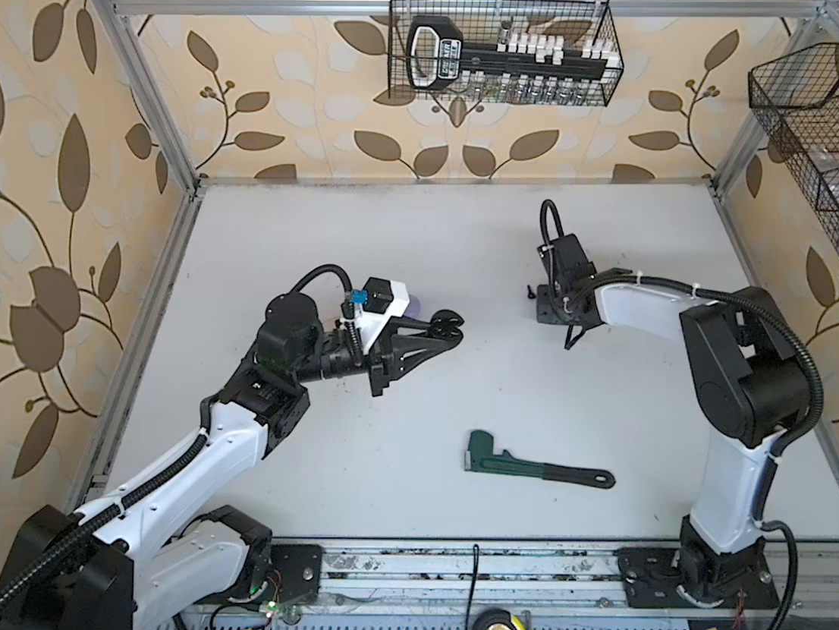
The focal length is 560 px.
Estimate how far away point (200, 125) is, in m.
1.15
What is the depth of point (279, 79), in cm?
106.5
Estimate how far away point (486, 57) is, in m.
0.85
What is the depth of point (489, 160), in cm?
122.4
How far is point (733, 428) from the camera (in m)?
0.53
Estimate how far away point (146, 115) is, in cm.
109.8
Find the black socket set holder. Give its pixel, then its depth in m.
(440, 55), 0.847 m
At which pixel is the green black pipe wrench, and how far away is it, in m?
(482, 455), 0.847 m
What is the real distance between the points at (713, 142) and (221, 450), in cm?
110.7
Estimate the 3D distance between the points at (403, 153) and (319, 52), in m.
0.29
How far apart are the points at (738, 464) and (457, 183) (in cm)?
81.3
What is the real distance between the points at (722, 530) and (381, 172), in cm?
89.0
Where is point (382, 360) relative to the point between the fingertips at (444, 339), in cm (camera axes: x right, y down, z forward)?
-7.4, 1.3, -6.3
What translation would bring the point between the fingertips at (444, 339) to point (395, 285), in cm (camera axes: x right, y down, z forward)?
-5.9, -7.5, -7.6
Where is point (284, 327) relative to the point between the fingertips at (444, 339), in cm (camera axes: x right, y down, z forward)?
-17.6, -3.3, -11.1
